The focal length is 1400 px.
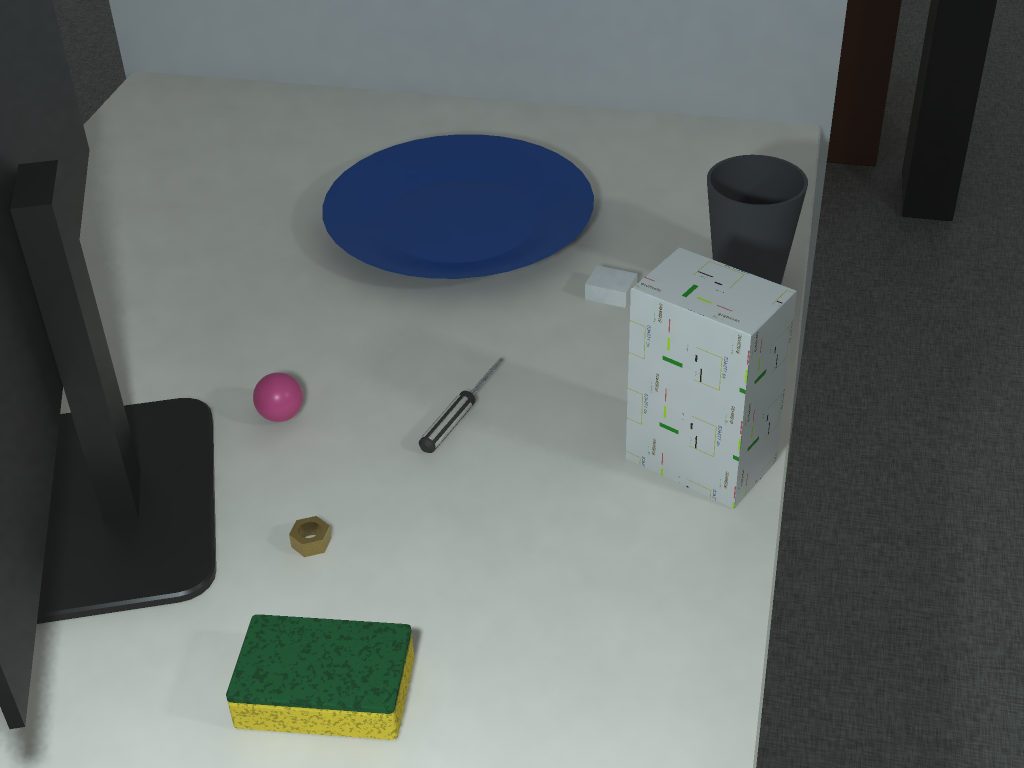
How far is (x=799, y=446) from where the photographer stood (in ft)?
6.594

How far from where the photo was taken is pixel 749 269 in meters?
1.209

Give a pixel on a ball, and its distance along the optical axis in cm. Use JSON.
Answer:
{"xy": [278, 397], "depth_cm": 109.6}

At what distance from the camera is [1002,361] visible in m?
2.147

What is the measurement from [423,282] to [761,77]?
17.68 inches

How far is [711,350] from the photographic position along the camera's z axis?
0.958 meters

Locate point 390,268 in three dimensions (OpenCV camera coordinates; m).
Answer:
(-0.109, -0.103, 1.248)

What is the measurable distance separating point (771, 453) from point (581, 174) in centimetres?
42.2

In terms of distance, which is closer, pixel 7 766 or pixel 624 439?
pixel 7 766

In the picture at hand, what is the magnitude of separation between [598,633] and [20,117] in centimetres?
51.8

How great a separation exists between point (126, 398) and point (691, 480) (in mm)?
469

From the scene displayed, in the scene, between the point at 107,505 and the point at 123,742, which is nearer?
the point at 123,742

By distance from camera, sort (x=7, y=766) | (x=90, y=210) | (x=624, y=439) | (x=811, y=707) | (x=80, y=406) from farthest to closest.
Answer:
(x=811, y=707)
(x=90, y=210)
(x=624, y=439)
(x=80, y=406)
(x=7, y=766)

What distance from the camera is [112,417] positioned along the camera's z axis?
0.972 metres

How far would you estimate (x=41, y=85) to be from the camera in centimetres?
102.1

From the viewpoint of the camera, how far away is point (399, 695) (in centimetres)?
87.7

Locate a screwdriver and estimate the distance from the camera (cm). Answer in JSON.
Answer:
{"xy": [451, 416], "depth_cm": 110.0}

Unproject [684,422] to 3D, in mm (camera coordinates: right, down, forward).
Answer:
(125, 28, 1013)

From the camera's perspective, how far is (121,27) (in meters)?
1.585
